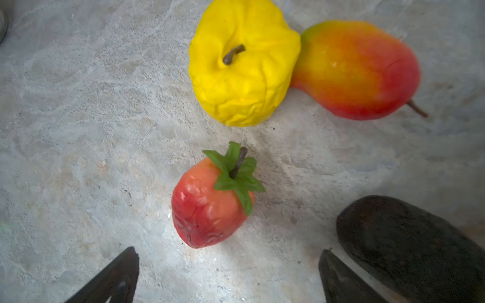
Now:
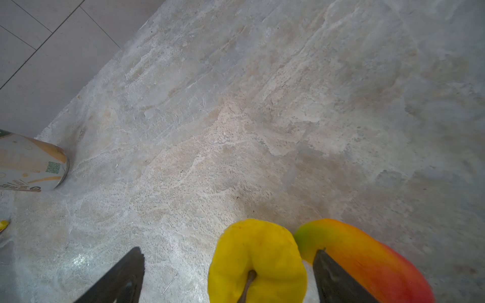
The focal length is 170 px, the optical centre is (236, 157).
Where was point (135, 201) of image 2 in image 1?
[100, 55]
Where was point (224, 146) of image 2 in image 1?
out of view
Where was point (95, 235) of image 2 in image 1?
[54, 96]
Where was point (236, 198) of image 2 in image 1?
hidden
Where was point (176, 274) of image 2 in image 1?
[155, 125]
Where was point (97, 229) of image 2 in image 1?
[56, 90]
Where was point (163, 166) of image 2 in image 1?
[133, 13]
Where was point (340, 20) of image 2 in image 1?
out of view
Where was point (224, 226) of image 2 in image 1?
hidden
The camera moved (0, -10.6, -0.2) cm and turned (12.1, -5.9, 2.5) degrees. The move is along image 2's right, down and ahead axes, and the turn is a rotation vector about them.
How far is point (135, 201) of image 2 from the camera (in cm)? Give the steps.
In image 1: (100, 55)
Lens distortion: small, but non-square pixels can throw off triangulation
Depth ≈ 21.5 cm
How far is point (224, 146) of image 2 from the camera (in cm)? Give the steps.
In image 1: out of view, so can't triangulate
Depth ≈ 19.8 cm
